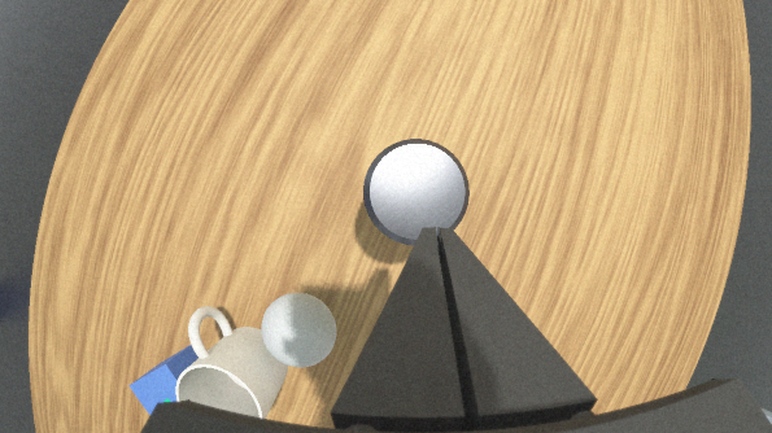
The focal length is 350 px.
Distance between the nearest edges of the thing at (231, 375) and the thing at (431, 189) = 15.6 cm
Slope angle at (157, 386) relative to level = 0°
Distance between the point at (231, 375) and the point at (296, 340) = 6.0 cm
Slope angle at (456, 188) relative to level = 0°
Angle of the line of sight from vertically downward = 2°
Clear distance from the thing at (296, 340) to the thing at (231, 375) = 0.6 cm
